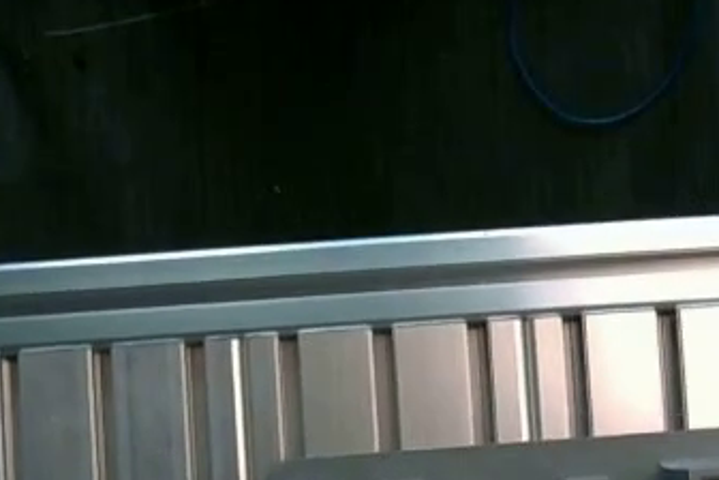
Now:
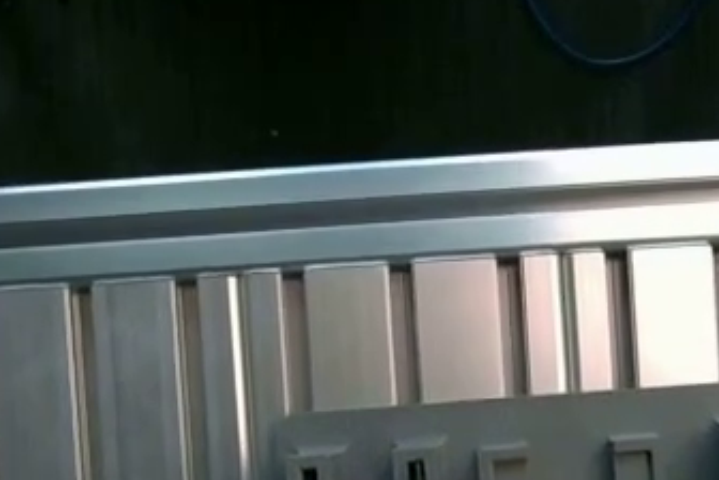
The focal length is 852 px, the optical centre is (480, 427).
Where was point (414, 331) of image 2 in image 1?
[394, 386]
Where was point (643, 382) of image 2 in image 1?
[596, 431]
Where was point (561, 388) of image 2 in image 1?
[524, 437]
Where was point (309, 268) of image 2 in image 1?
[302, 332]
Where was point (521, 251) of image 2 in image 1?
[488, 316]
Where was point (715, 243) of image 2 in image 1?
[660, 308]
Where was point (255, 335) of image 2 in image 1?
[254, 390]
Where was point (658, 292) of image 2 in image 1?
[609, 352]
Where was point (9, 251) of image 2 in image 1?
[39, 317]
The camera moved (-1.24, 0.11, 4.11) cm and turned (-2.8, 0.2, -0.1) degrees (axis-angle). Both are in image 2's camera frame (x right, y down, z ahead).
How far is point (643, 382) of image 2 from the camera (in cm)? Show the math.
In image 1: (596, 431)
Lens distortion: small
Corrected for the turn = (596, 431) rotated by (2.8, -0.2, 0.1) degrees = (593, 390)
Shift in x = 593 - 643 = -50 px
Pixels from centre = 593 - 480 = 113 px
Depth = (focal length * move right - pixels from centre * move ahead) / shift = (852 * (-1.24) - 113 * 4.11) / (-50) = (-1056.48 - 464.43) / (-50) = -1520.91 / (-50) = 30.4 cm
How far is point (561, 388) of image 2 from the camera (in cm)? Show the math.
In image 1: (524, 437)
Lens distortion: small
Corrected for the turn = (524, 437) rotated by (2.8, -0.2, 0.1) degrees = (521, 395)
Shift in x = 521 - 561 = -40 px
Pixels from centre = 521 - 480 = 41 px
Depth = (focal length * move right - pixels from centre * move ahead) / shift = (852 * (-1.24) - 41 * 4.11) / (-40) = (-1056.48 - 168.51) / (-40) = -1224.99 / (-40) = 30.6 cm
